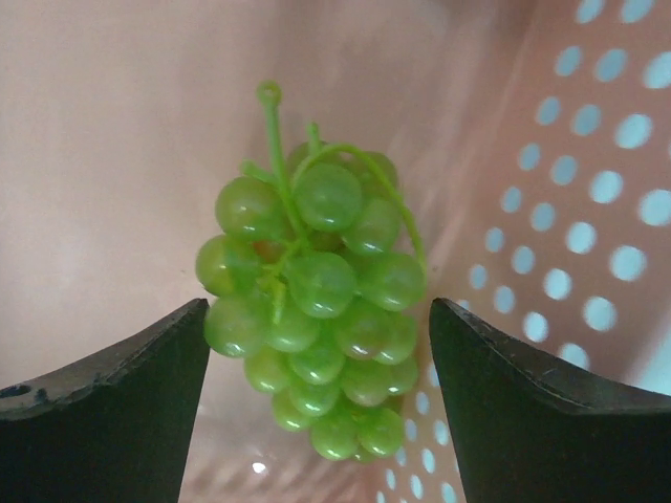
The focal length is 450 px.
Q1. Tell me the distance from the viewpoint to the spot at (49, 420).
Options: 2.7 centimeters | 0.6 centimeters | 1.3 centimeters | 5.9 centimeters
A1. 5.9 centimeters

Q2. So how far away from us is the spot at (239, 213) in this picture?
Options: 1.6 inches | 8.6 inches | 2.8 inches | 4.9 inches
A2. 4.9 inches

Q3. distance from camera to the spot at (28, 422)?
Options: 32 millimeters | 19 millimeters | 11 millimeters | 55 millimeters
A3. 55 millimeters

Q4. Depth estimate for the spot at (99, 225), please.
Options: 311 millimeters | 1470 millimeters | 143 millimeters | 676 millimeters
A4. 143 millimeters

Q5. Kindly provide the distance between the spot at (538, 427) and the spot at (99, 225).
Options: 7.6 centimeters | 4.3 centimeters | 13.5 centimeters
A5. 13.5 centimeters

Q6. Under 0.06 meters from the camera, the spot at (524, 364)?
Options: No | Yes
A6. No

